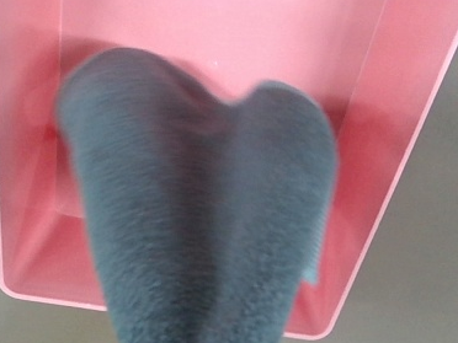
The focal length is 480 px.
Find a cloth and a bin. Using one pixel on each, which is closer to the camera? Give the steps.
Cloth: pixel (197, 261), depth ≈ 14.4 cm
Bin: pixel (24, 113), depth ≈ 30.2 cm
Compare the depths: 14.4 < 30.2
Closer: cloth
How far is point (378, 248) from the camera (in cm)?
44.5
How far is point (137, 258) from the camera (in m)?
0.148
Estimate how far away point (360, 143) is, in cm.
34.8
